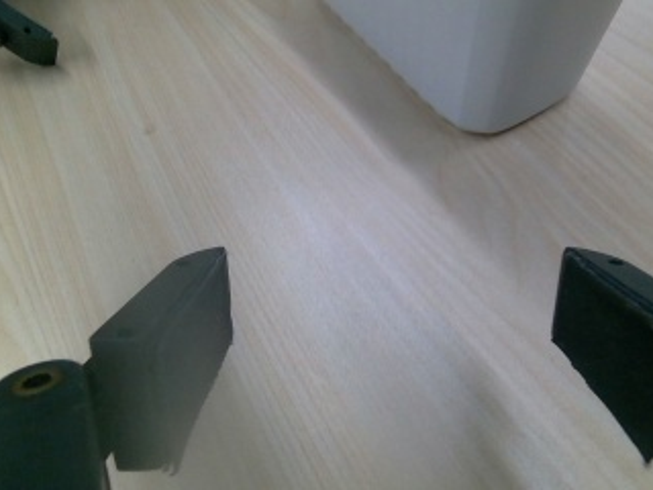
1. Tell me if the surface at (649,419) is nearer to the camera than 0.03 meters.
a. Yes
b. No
b
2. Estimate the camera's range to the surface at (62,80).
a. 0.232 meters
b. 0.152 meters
a
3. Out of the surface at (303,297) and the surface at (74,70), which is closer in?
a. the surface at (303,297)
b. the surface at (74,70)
a
